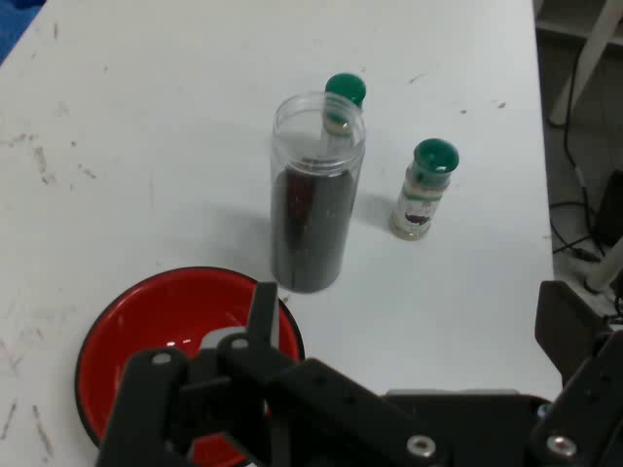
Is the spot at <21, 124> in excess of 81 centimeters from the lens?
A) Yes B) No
B
